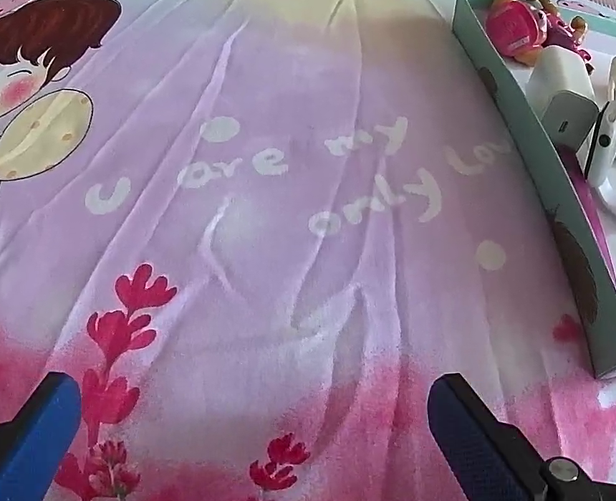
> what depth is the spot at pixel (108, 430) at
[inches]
The spot at pixel (108, 430) sits about 4.9 in away.
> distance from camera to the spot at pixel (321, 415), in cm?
It's about 13.5 cm away.
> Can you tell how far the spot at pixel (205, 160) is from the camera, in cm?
Around 18.9 cm.
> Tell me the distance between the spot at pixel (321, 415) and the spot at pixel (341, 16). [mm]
roughly 232 mm
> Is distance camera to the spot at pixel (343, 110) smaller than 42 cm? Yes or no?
Yes.
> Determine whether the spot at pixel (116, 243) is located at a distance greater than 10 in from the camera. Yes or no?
No.
